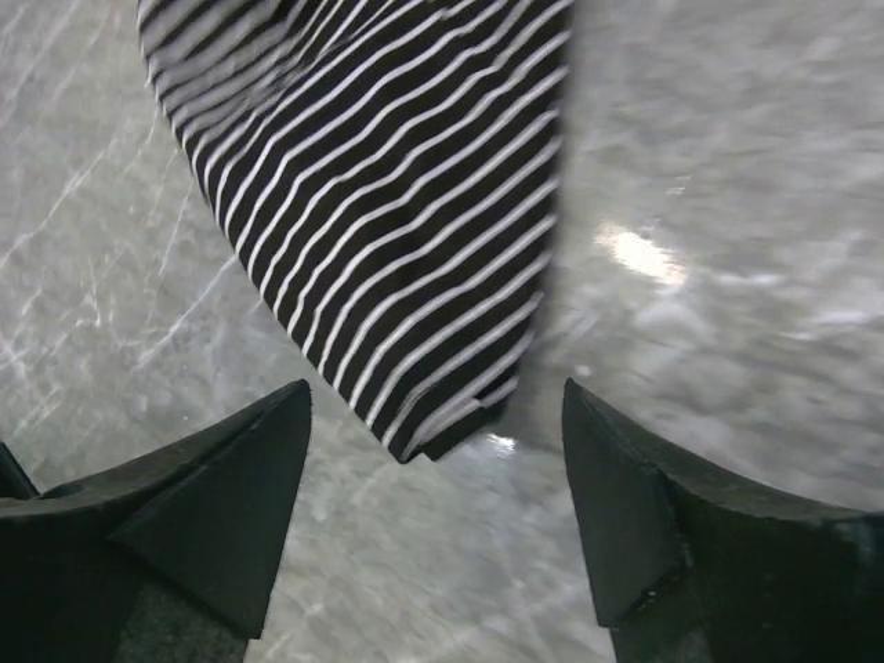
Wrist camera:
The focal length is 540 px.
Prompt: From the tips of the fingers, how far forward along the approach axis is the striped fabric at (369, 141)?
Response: 11.9 centimeters

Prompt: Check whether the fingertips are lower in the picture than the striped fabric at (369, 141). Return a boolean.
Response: True

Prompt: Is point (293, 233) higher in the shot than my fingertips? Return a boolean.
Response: True

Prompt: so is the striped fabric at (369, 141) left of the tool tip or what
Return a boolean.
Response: True

